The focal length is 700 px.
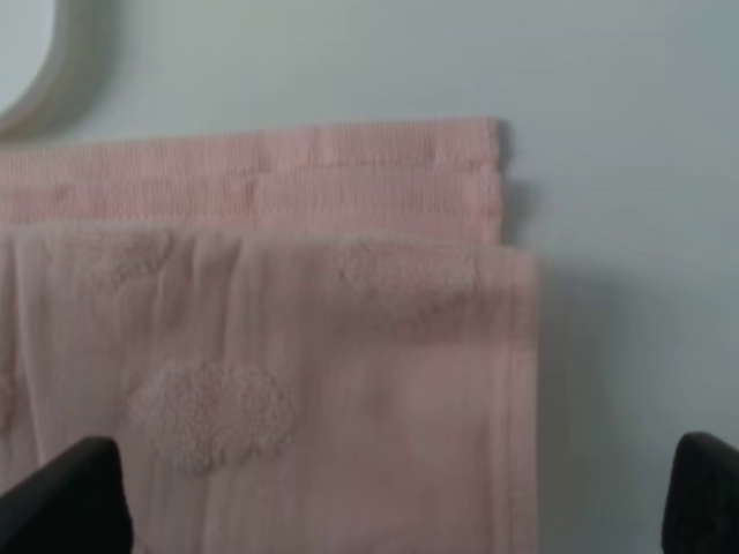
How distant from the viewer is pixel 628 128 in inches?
8.56

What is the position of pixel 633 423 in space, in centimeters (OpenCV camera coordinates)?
(7.4, 4.1, 20.3)

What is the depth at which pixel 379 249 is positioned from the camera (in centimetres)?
19.1

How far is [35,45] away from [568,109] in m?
0.178

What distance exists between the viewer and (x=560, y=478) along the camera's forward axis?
0.663ft

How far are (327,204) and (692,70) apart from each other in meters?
0.120

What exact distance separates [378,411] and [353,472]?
0.017 m

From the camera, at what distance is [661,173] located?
214 millimetres

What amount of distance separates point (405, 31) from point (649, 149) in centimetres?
8.5

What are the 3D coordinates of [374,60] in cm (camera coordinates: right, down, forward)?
(0.0, -7.1, 22.9)

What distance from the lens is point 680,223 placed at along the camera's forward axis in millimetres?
211

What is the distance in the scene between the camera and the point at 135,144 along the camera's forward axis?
0.230 m

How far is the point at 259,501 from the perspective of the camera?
18.9cm

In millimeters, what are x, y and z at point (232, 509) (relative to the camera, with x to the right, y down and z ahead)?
(-38, 62, 190)

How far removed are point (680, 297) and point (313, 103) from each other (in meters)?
0.127

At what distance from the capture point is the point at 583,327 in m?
0.209

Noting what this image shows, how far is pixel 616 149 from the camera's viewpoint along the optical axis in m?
0.217

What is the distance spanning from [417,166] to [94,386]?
0.375 feet
